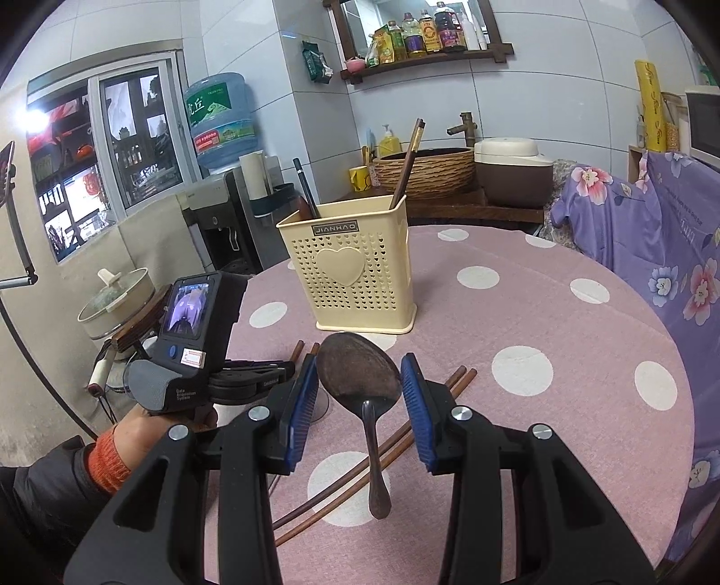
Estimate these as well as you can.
Based on this photo, what's the distance between point column 413, row 478 and the table @ column 562, row 342 (inches)? Roughly is fine.
It comes to 9 in.
Give me the depth of the metal spoon @ column 360, row 373. (in inches) Roughly is fine.
That's 4 in.
Point to any basket.
column 355, row 274
